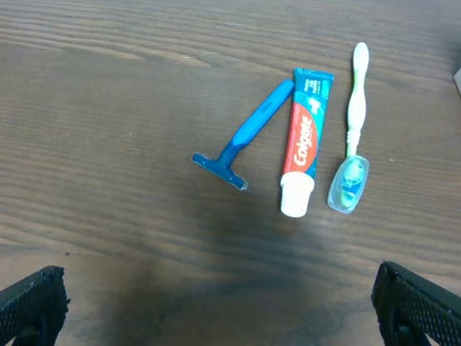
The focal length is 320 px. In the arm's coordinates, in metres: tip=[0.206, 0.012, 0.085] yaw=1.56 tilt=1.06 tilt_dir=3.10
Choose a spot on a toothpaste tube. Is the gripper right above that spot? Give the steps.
Toothpaste tube: pixel (314, 82)
Going straight down, the gripper lands at: (201, 329)
Error right in the image ~ 0.088 m
Error up in the image ~ 0.186 m
Image right, in the arm's axes = (cos(yaw), sin(yaw)) = (cos(1.56), sin(1.56)) = (0.011, 1.000)
Image up, in the arm's axes = (-sin(yaw), cos(yaw)) = (-1.000, 0.011)
Move = error right * image right + error up * image up = 0.088 * (0.011, 1.000) + 0.186 * (-1.000, 0.011) = (-0.185, 0.090) m
Goal = tip + move = (0.206, 0.012) + (-0.185, 0.090) = (0.021, 0.102) m
Length of the move = sqrt((-0.185)**2 + 0.090**2) = 0.206 m
Lined up (within 0.02 m)? 0.206 >= 0.02, so no
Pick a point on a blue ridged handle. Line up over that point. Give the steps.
Blue ridged handle: pixel (254, 125)
Going straight down, the gripper lands at: (201, 329)
Error right in the image ~ 0.035 m
Error up in the image ~ 0.133 m
Image right, in the arm's axes = (cos(yaw), sin(yaw)) = (cos(1.56), sin(1.56)) = (0.011, 1.000)
Image up, in the arm's axes = (-sin(yaw), cos(yaw)) = (-1.000, 0.011)
Move = error right * image right + error up * image up = 0.035 * (0.011, 1.000) + 0.133 * (-1.000, 0.011) = (-0.133, 0.036) m
Goal = tip + move = (0.206, 0.012) + (-0.133, 0.036) = (0.073, 0.048) m
Length of the move = sqrt((-0.133)**2 + 0.036**2) = 0.138 m
Already lined up (within 0.02 m)? 0.138 >= 0.02, so no
